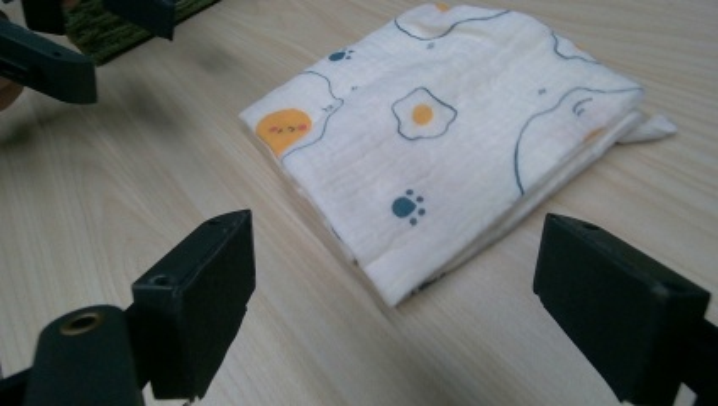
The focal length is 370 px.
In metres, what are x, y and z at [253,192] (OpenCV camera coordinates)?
(-0.055, -0.006, 0.193)

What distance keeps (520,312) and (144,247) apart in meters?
0.176

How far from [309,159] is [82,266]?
0.131 metres

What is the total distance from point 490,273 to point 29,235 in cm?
24.5

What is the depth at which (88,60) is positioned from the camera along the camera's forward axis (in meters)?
0.159

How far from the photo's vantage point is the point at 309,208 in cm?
18.0

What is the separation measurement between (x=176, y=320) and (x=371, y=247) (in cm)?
9.5

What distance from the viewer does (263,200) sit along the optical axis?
188 millimetres

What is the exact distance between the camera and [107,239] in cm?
19.4

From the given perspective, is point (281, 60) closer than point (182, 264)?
No

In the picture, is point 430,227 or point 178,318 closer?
point 178,318

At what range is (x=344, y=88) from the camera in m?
0.208

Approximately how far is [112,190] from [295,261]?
0.130 m

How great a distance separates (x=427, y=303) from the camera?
0.144 metres

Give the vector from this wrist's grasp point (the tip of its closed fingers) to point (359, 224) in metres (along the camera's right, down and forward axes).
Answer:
(-0.008, 0.002, 0.042)

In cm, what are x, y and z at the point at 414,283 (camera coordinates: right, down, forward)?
(2.1, 3.1, 14.0)

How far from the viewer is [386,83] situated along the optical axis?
0.192m

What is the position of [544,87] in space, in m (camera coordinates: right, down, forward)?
(0.088, -0.055, 0.173)

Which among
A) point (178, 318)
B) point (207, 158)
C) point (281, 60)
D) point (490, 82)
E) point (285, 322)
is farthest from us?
point (281, 60)

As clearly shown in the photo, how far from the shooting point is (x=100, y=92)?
278 millimetres

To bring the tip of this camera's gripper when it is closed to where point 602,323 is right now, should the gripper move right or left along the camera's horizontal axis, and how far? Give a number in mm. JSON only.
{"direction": "right", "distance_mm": 39}

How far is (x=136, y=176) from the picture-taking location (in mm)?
217

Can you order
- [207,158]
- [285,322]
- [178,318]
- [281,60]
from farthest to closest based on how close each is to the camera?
[281,60] > [207,158] > [285,322] > [178,318]

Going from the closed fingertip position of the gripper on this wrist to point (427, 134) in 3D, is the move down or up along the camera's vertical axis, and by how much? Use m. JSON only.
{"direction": "up", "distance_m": 0.039}

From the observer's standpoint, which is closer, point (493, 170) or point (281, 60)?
point (493, 170)

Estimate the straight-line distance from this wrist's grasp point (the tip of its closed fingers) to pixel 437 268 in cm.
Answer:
4.1

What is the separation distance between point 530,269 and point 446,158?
2.32 inches
